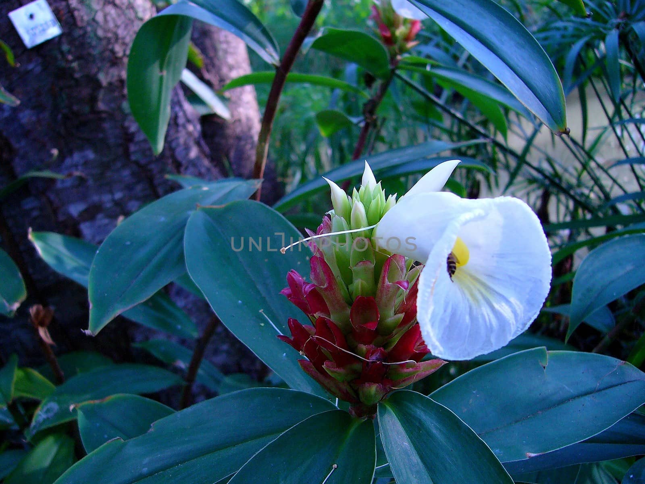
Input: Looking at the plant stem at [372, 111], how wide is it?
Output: 1.0cm
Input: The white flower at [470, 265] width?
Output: 6.4cm
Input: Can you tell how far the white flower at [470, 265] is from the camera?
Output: 18.7cm
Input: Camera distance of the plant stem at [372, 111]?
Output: 44.2cm
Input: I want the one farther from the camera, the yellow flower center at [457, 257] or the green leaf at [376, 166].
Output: the green leaf
